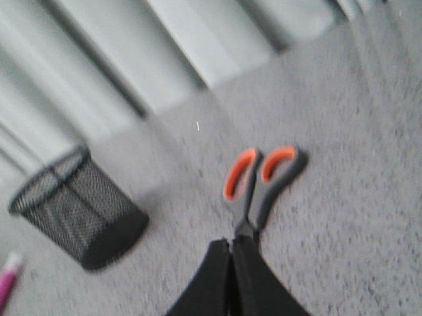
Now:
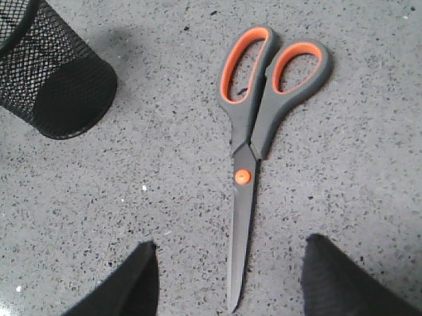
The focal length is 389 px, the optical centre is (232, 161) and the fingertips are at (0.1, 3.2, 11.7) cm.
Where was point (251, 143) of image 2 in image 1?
[249, 220]
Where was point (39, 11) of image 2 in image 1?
[86, 166]
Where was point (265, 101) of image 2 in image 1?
[257, 190]
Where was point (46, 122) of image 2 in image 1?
[90, 257]
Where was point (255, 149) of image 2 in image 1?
[252, 222]
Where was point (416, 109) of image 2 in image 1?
[375, 161]
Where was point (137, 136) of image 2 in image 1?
[161, 249]
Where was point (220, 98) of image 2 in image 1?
[224, 201]
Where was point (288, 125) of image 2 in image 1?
[279, 202]
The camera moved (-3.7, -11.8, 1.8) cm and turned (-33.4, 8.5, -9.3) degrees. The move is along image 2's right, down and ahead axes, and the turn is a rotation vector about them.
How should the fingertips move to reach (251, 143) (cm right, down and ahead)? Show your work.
Same point in image 1: (249, 220)
Lens distortion: small
With the camera's turn undone = (249, 220) rotated by (33.4, -8.5, 9.3) degrees = (198, -21)
Parallax in y = -21 − 143 = -164 px
Pixels from centre = -21 − 161 = -182 px
Depth = (focal length × move down − pixels from centre × move ahead) ÷ parallax = (389 × (-11.8) − (-182) × 1.8) ÷ (-164) = (-4590.2 − (-327.6)) ÷ (-164) = -4262.6 ÷ (-164) = 26.0 cm
Right of the camera = (x − centre x) × depth ÷ focal length = (251 − 232) × 26.0 ÷ 389 = 1.3 cm
Down from the camera = (y − centre y) × depth ÷ focal length = (143 − 161) × 26.0 ÷ 389 = -1.2 cm
From the fingertips = (right, down, depth) − fingertips = (1.3, -1.2, 26.0) − (0.1, 3.2, 11.7) = (1.2, -4.4, 14.3) cm
If I closed now, would that point be between the fingertips? no
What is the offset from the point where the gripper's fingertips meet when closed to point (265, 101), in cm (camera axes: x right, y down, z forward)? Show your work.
Same point in image 1: (257, 190)
Lens distortion: small
With the camera's turn undone = (257, 190) rotated by (33.4, -8.5, 9.3) degrees = (212, -56)
Parallax in y = -56 − 101 = -157 px
Pixels from centre = -56 − 161 = -217 px
Depth = (focal length × move down − pixels from centre × move ahead) ÷ parallax = (389 × (-11.8) − (-217) × 1.8) ÷ (-157) = (-4590.2 − (-390.6)) ÷ (-157) = -4199.6 ÷ (-157) = 26.7 cm
Right of the camera = (x − centre x) × depth ÷ focal length = (265 − 232) × 26.7 ÷ 389 = 2.3 cm
Down from the camera = (y − centre y) × depth ÷ focal length = (101 − 161) × 26.7 ÷ 389 = -4.1 cm
From the fingertips = (right, down, depth) − fingertips = (2.3, -4.1, 26.7) − (0.1, 3.2, 11.7) = (2.2, -7.3, 15.0) cm
If I closed now, would that point be between the fingertips? no
